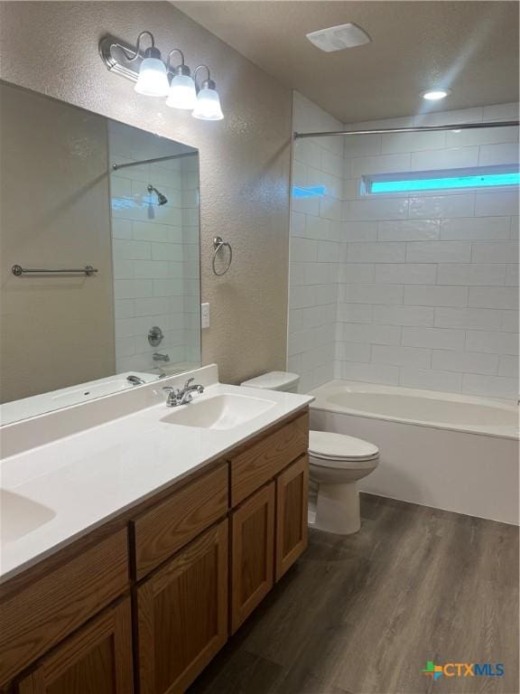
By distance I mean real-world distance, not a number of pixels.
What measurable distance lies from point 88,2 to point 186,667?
84.8 inches

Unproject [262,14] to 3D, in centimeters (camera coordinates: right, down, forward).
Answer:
(1, -137, 210)

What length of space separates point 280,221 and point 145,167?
3.78 feet

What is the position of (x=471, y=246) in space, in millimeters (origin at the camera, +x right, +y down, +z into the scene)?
(1468, -698, 3539)

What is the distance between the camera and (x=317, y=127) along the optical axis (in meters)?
3.40

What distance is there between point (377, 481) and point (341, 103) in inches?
95.8

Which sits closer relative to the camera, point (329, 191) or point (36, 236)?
point (36, 236)

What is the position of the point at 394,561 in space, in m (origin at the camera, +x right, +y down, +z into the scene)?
(0.65, 1.04, 2.48)

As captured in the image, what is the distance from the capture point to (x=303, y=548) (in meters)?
2.38

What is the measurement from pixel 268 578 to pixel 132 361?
1031mm

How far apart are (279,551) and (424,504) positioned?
4.38 feet

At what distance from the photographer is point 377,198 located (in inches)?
150

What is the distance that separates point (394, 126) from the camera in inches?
144

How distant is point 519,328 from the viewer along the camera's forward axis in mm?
3455

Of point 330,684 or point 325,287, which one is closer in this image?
point 330,684

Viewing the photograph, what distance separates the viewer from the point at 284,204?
309 centimetres

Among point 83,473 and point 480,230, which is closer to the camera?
point 83,473

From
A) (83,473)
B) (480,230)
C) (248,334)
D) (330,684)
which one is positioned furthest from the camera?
(480,230)

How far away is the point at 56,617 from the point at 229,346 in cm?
171

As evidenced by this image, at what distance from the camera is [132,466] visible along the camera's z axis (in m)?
1.46

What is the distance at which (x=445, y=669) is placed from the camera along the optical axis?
1.81 meters

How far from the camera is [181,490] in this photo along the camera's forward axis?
1.46 metres

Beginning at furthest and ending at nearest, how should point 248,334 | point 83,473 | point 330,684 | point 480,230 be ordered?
point 480,230
point 248,334
point 330,684
point 83,473
